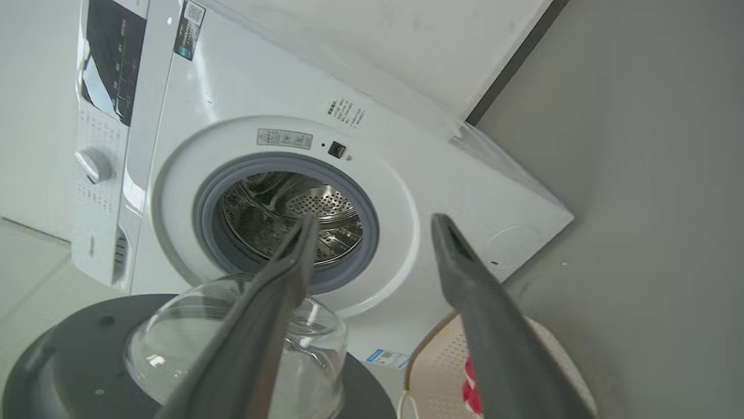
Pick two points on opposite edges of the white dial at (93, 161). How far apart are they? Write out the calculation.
True size: about 5.3 cm
Edge pixels: (86, 149), (104, 180)
Size in pixels = sqrt((104 - 86)^2 + (180 - 149)^2) = 36 px
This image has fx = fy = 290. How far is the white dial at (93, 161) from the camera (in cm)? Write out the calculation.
Depth = focal length * true size / size in pixels = 290 * 5.3 / 36 = 42.7 cm
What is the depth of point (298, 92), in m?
0.386
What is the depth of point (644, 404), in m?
0.369
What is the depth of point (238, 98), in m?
0.389
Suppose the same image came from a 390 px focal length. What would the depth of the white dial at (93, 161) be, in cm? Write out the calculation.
Depth = focal length * true size / size in pixels = 390 * 5.3 / 36 = 57.4 cm
